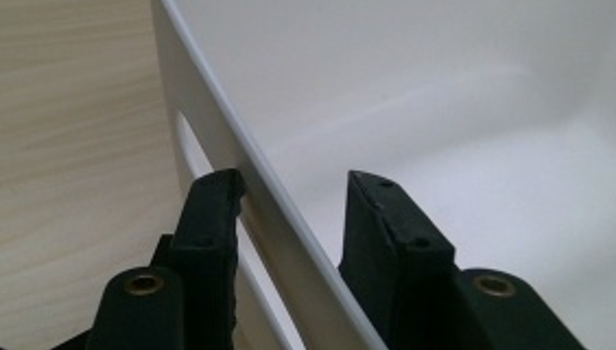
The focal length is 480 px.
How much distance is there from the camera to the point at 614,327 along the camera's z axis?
0.768ft

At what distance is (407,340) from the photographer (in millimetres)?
82

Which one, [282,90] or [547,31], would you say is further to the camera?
[547,31]

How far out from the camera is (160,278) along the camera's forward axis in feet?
0.224

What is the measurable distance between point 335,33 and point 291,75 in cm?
3.0

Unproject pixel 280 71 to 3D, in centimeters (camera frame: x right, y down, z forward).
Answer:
(-1.4, -5.1, 23.5)

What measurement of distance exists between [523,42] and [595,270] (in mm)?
134

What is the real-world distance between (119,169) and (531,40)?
0.249m

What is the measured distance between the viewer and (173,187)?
0.797 ft

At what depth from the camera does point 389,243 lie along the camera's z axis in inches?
3.16

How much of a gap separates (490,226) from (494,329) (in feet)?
0.661

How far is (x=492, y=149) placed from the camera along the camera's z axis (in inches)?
11.02

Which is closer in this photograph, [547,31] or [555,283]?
[555,283]

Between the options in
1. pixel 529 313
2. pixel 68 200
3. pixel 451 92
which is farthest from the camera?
pixel 451 92

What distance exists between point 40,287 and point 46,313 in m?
0.013

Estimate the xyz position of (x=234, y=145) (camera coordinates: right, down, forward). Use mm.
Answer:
(-16, -6, 103)

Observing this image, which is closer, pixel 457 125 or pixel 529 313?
pixel 529 313

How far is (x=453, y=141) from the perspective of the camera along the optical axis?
27.8 centimetres

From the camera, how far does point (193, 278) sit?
0.074 metres

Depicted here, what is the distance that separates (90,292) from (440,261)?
0.182 m

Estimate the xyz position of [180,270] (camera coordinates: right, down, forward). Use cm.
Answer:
(-2.0, 1.5, 7.4)

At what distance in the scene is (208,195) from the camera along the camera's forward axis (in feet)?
0.303

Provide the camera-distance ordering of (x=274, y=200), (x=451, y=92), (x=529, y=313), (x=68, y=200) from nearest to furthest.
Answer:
(x=529, y=313)
(x=274, y=200)
(x=68, y=200)
(x=451, y=92)
